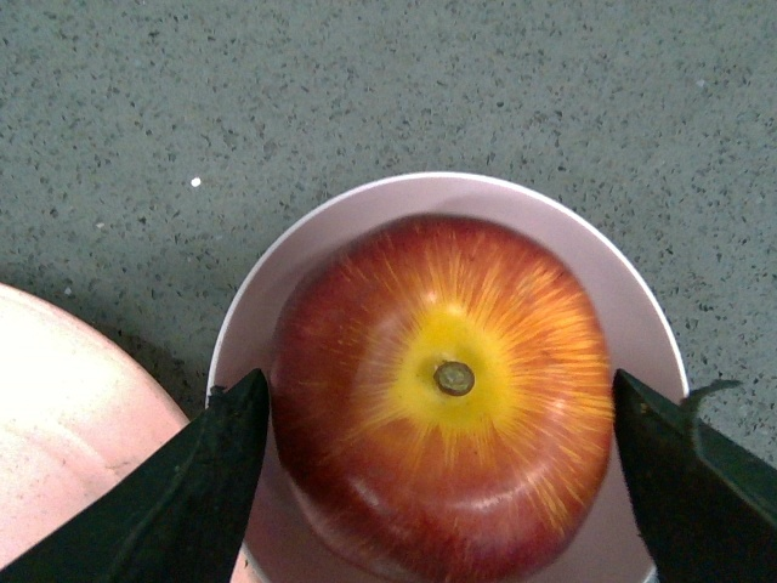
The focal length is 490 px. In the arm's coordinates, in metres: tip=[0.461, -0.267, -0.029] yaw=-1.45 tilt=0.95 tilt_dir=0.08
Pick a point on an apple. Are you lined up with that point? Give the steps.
Apple: at (443, 389)
Spot straight below the gripper: (436, 386)
Error right in the picture ~ -0.002 m
Error up in the picture ~ -0.005 m
Picture right, in the arm's axes = (cos(yaw), sin(yaw)) = (cos(-1.45), sin(-1.45)) = (0.121, -0.993)
Picture up, in the arm's axes = (-sin(yaw), cos(yaw)) = (0.993, 0.121)
Move = error right * picture right + error up * picture up = -0.002 * (0.121, -0.993) + (-0.005) * (0.993, 0.121) = (-0.005, 0.001) m
Goal = tip + move = (0.461, -0.267) + (-0.005, 0.001) = (0.456, -0.266) m
Length of the move = sqrt((-0.005)**2 + 0.001**2) = 0.005 m
Lined up (within 0.02 m)? 0.005 < 0.02, so yes
